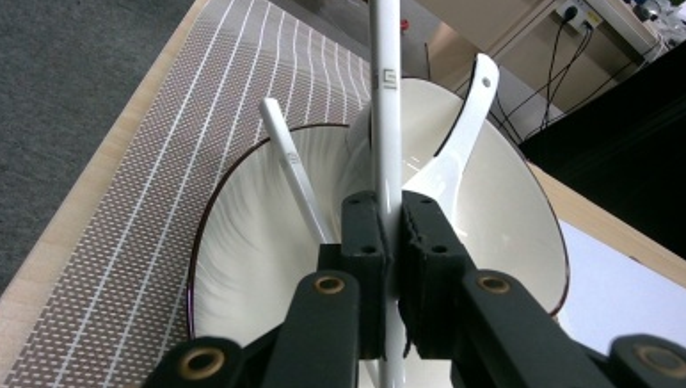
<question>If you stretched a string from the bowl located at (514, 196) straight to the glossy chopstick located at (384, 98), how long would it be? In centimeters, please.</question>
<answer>It's about 13.1cm.</answer>
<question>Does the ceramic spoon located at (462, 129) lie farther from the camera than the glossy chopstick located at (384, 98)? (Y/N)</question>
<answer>Y.</answer>
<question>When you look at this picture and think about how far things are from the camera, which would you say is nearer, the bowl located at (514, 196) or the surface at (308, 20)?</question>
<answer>I'd say the bowl located at (514, 196).</answer>
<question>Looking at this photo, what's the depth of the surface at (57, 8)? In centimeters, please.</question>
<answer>Close to 96.0cm.</answer>
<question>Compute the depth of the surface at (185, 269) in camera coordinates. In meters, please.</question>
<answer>Depth: 0.153m.</answer>
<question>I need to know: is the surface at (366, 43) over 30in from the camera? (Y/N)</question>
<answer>Y.</answer>
